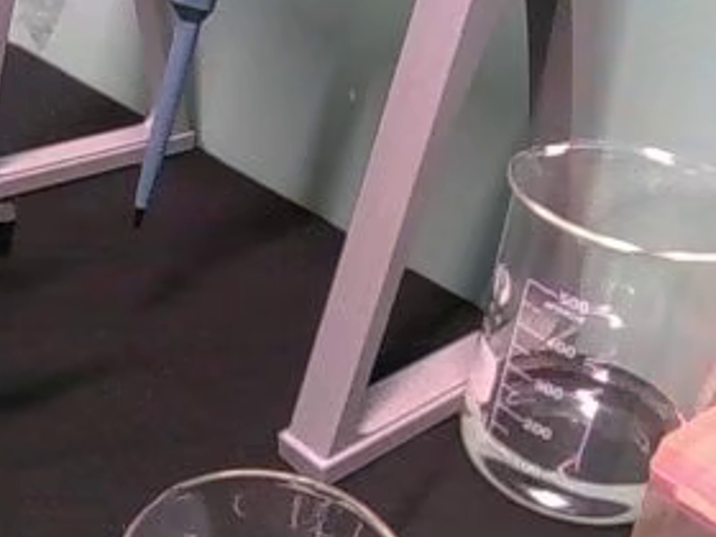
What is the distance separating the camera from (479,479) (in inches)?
15.72

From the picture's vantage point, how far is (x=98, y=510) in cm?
35.1

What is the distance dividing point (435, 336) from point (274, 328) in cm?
7.6

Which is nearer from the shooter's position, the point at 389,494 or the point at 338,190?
the point at 389,494

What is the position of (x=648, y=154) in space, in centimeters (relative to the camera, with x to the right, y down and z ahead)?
(10.9, -4.3, 40.2)

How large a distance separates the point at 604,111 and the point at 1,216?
0.256 meters

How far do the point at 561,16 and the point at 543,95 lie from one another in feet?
0.120

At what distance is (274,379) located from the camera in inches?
17.19

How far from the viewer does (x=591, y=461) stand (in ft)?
1.219

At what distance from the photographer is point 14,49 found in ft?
2.541

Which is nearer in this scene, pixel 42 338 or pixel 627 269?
pixel 627 269

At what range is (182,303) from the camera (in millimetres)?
481

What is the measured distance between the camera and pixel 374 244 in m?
0.355

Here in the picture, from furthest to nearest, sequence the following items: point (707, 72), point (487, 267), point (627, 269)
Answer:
point (487, 267)
point (707, 72)
point (627, 269)

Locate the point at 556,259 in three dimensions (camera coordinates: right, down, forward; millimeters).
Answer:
(64, -3, 342)

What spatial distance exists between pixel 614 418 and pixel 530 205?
0.269 feet

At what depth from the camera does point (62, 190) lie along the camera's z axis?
1.863 feet

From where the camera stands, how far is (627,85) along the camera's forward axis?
1.410 ft

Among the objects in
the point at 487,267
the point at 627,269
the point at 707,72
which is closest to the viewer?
the point at 627,269

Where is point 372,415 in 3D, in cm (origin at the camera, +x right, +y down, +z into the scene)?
(0.5, 5.8, 40.2)

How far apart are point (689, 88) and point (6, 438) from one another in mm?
299

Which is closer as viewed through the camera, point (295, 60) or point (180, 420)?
point (180, 420)

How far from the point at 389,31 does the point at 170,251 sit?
0.159 m
